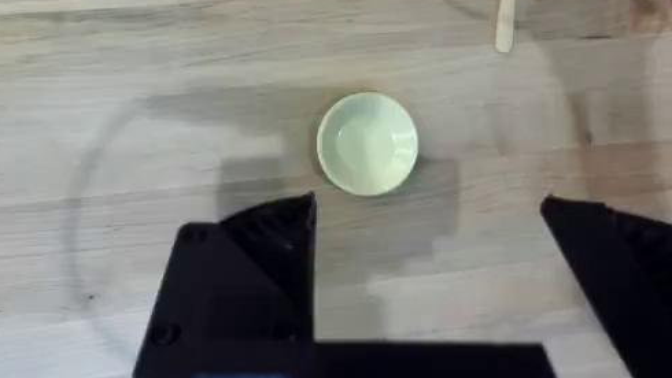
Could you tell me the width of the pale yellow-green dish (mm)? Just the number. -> 79
